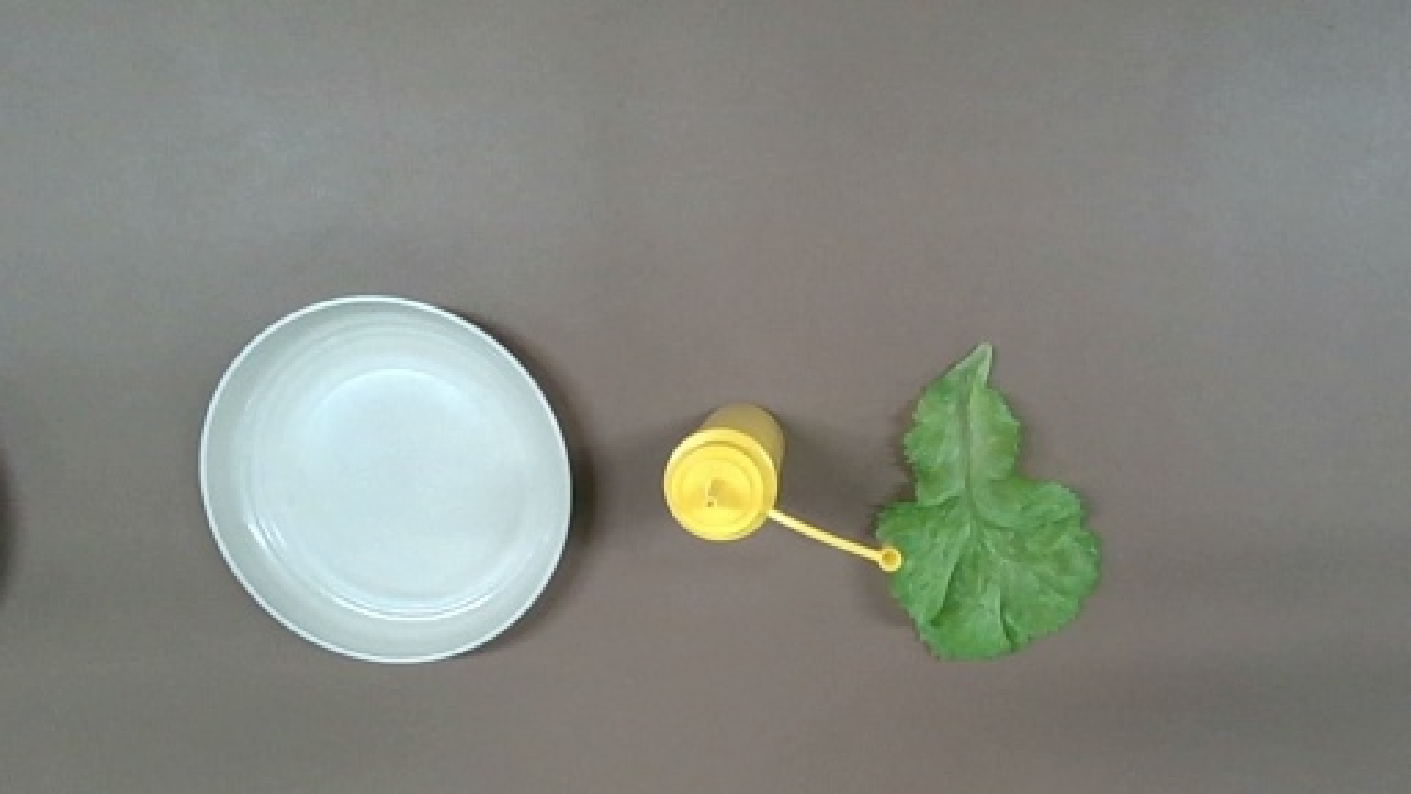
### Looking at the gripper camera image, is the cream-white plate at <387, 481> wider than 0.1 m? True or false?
true

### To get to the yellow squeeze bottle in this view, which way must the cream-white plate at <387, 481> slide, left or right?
right

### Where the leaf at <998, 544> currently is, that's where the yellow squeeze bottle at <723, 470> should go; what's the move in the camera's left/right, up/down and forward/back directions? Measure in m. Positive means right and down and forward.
(0.137, 0.034, 0.153)

